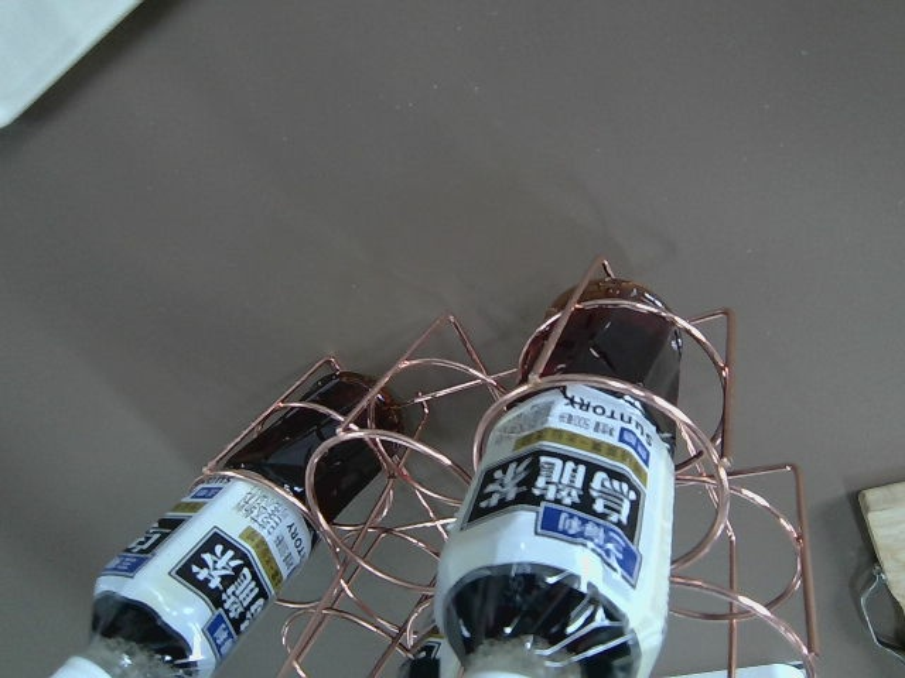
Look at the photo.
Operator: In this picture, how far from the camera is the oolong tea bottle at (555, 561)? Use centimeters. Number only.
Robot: 15.9
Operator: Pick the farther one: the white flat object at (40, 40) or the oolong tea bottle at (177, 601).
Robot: white flat object
